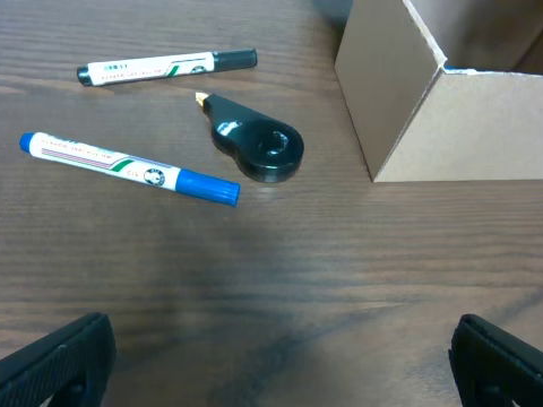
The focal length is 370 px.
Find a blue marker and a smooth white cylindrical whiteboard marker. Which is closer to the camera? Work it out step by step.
Blue marker: at (59, 150), depth ≈ 22.5 cm
Smooth white cylindrical whiteboard marker: at (100, 74), depth ≈ 26.9 cm
Depths: 22.5 < 26.9
Closer: blue marker
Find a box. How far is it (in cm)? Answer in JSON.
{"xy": [524, 113], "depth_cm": 21.6}
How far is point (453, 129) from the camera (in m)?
0.22
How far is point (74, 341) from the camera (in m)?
0.08
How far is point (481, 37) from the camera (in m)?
0.33
